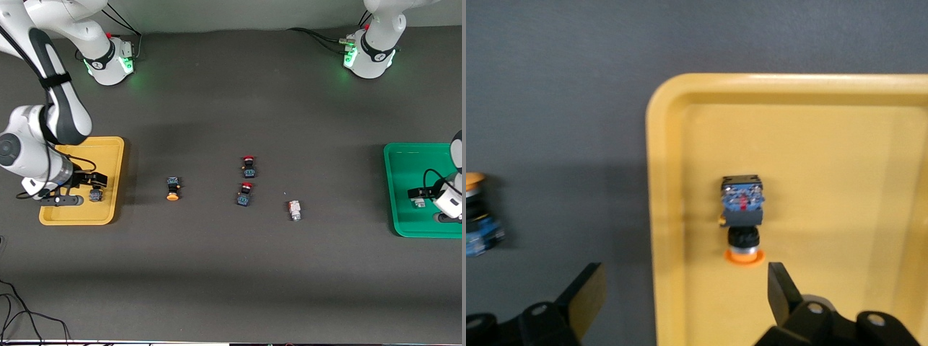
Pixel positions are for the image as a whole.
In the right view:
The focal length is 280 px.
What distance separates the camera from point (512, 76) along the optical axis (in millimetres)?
255

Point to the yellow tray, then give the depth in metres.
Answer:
(870, 144), 0.247 metres

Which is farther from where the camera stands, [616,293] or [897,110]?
[616,293]

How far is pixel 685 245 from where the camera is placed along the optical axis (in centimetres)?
28.2

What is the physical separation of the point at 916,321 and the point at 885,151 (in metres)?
0.167

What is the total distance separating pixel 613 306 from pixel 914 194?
0.326 m

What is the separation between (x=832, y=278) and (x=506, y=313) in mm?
367

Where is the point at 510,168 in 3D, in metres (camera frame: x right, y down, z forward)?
(-0.189, -0.005, 0.278)

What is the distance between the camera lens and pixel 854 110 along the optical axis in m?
0.241

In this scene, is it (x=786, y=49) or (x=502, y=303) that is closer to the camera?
(x=786, y=49)

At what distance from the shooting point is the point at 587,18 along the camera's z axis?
239 millimetres

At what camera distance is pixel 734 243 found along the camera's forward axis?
0.812 ft

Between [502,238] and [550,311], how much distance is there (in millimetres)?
249

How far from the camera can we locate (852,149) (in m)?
0.249

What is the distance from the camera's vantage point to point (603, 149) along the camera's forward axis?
26.6 centimetres

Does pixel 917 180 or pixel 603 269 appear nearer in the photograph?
pixel 603 269

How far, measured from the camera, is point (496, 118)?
26.6cm

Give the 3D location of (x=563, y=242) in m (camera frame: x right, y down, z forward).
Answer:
(-0.144, 0.073, 0.294)
